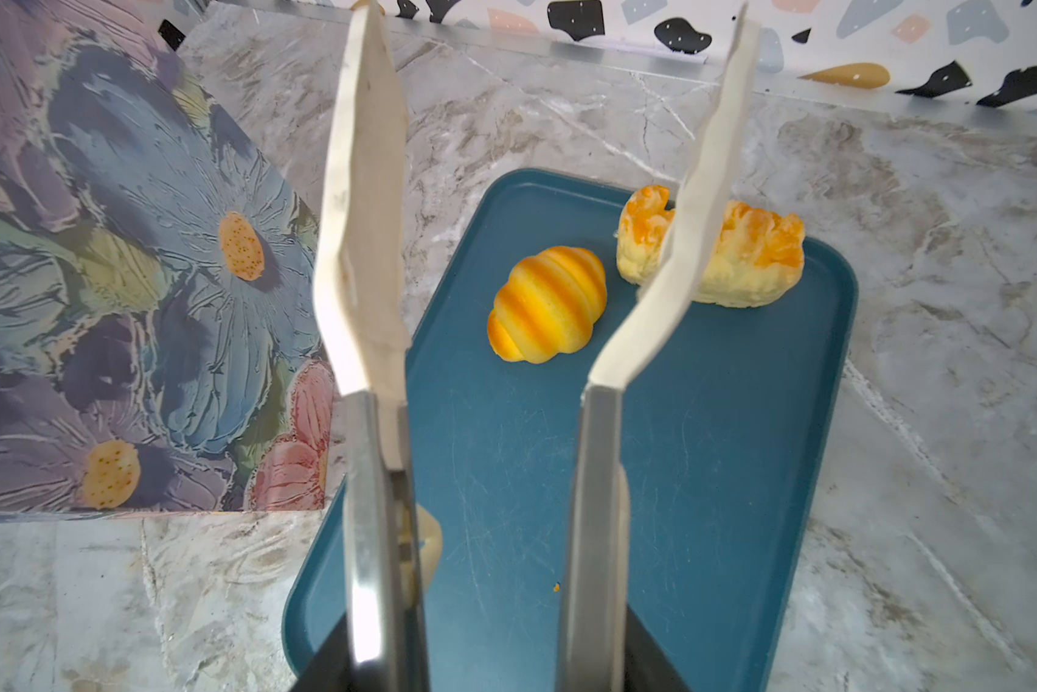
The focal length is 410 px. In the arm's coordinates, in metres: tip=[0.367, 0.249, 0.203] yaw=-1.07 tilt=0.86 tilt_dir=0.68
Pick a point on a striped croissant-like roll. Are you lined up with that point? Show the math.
Striped croissant-like roll: pixel (551, 297)
Spot straight below the gripper: (547, 559)
Error right in the picture ≈ 0.014 m
Error up in the picture ≈ 0.144 m
Picture right, in the arm's axes = (cos(yaw), sin(yaw)) = (cos(-1.07), sin(-1.07)) = (0.480, -0.877)
Picture up, in the arm's axes = (-sin(yaw), cos(yaw)) = (0.877, 0.480)
Move = error right × picture right + error up × picture up = 0.014 × (0.480, -0.877) + 0.144 × (0.877, 0.480) = (0.133, 0.057) m
Goal = tip + move = (0.367, 0.249) + (0.133, 0.057) = (0.500, 0.306) m
Length of the move = √(0.133² + 0.057²) = 0.145 m
Lined up (within 0.02 m)? 0.145 ≥ 0.02, so no
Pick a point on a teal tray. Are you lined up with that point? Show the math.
Teal tray: pixel (730, 404)
Spot straight below the gripper: (547, 559)
Error right in the picture ≈ 0.122 m
Error up in the picture ≈ 0.087 m
Picture right, in the arm's axes = (cos(yaw), sin(yaw)) = (cos(-1.07), sin(-1.07)) = (0.480, -0.877)
Picture up, in the arm's axes = (-sin(yaw), cos(yaw)) = (0.877, 0.480)
Move = error right × picture right + error up × picture up = 0.122 × (0.480, -0.877) + 0.087 × (0.877, 0.480) = (0.135, -0.065) m
Goal = tip + move = (0.367, 0.249) + (0.135, -0.065) = (0.502, 0.184) m
Length of the move = √(0.135² + (-0.065)²) = 0.150 m
Lined up (within 0.02 m)? 0.150 ≥ 0.02, so no
